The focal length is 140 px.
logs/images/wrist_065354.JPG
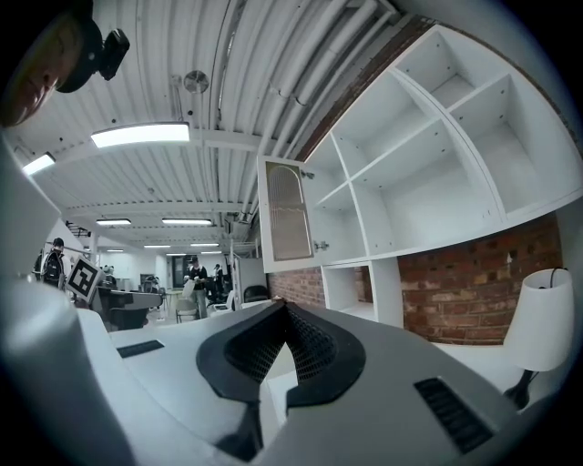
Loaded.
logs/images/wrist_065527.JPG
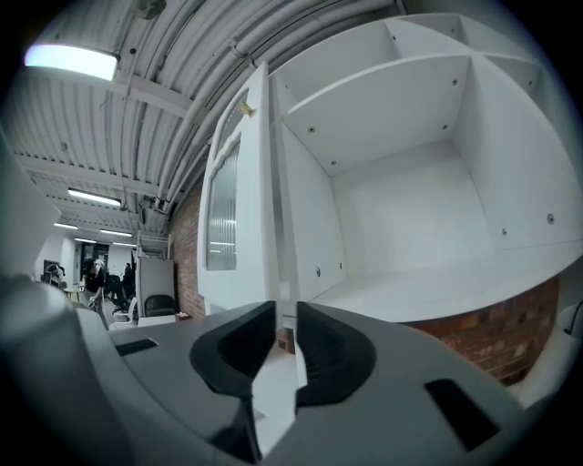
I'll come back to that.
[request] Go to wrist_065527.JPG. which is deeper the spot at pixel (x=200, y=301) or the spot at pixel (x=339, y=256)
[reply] The spot at pixel (x=200, y=301)
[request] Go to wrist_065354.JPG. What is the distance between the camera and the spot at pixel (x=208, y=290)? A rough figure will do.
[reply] 4.1m
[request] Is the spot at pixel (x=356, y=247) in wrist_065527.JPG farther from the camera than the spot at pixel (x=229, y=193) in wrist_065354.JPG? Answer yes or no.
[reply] No
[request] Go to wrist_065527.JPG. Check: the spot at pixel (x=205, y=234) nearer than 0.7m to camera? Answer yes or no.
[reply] Yes
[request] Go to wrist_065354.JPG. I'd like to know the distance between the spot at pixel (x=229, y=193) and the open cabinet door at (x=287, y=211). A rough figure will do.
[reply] 2.5m
